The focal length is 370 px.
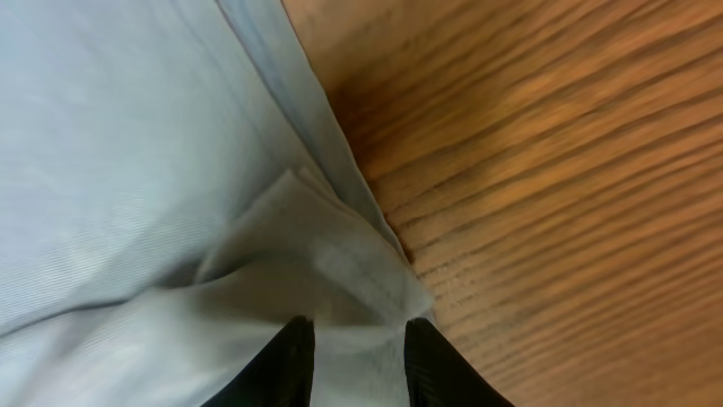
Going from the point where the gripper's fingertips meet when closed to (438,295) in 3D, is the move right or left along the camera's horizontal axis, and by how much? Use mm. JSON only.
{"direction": "right", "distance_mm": 27}

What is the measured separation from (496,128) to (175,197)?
0.097 metres

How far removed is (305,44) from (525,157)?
7.2 centimetres

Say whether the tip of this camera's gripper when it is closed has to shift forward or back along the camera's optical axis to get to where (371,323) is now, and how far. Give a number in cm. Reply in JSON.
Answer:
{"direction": "forward", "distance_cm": 2.5}

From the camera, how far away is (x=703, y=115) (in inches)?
4.26

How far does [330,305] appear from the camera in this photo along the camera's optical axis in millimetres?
118

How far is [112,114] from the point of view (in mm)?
101

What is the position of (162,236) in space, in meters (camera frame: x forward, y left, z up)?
(0.112, 0.060, -0.011)

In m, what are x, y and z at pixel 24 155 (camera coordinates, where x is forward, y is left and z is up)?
(0.103, 0.095, 0.013)

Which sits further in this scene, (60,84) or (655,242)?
(655,242)

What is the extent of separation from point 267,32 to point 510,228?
0.303 ft

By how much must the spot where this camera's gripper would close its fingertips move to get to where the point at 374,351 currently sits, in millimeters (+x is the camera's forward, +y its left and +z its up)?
(27, -6, -15)

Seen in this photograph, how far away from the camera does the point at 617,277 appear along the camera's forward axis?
0.124 meters

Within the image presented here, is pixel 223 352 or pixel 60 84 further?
pixel 223 352

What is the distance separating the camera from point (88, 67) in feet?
0.317

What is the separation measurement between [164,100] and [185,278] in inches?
2.17

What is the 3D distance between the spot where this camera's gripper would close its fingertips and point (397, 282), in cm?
2.9

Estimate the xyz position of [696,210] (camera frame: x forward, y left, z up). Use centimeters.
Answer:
(11.8, -11.0, -0.3)

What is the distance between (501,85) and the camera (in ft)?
0.338

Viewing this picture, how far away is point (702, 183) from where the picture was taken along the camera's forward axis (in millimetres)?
115

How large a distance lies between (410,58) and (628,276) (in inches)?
4.12

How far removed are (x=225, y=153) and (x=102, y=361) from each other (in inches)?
3.37

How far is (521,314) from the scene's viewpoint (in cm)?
12.7

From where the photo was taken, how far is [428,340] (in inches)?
3.02
